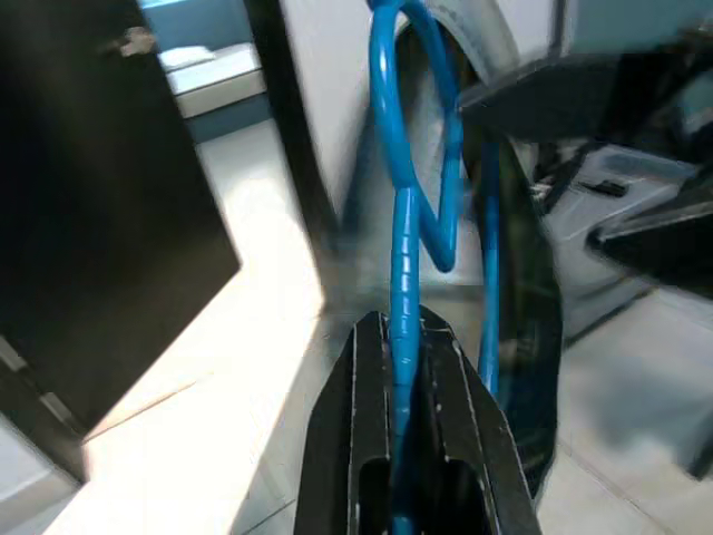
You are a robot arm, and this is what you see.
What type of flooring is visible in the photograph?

The floor is covered with light-coloured tiles.

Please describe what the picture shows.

The picture shows a black gripper at a bright blue, hook-shaped object resembling a hanger, with a dark door, a pale tiled floor and a large rounded opening in the background.

Range to the point @ (403, 256)? In cm, please.

8.8

Depth check: which is nearer the camera, pixel (162, 490) or pixel (470, 59)?

pixel (470, 59)

Give me the range from the camera to pixel (386, 40). In cm, please.

8.8

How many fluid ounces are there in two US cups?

There are 16 US fluid ounces in two US cups.

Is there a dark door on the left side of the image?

Yes, a dark door is visible on the left side of the image.

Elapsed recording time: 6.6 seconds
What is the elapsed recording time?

The elapsed recording time is 6.6 seconds.

